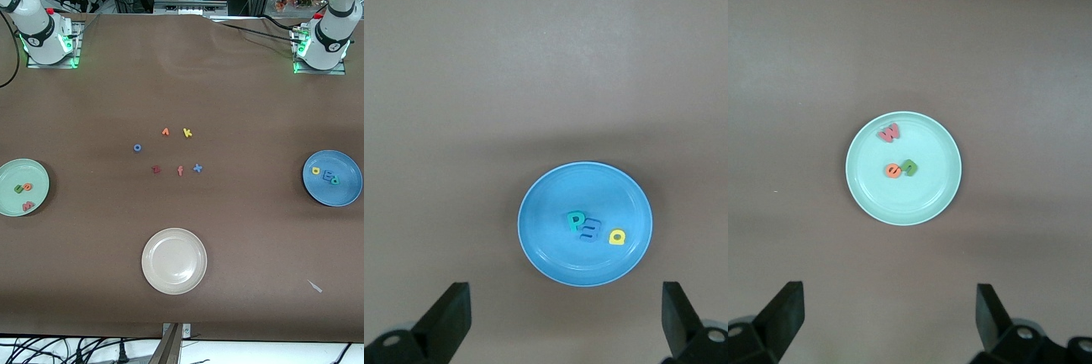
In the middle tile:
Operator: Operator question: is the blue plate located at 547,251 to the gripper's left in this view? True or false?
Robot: True
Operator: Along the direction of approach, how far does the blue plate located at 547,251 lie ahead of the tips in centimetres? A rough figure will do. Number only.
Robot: 33
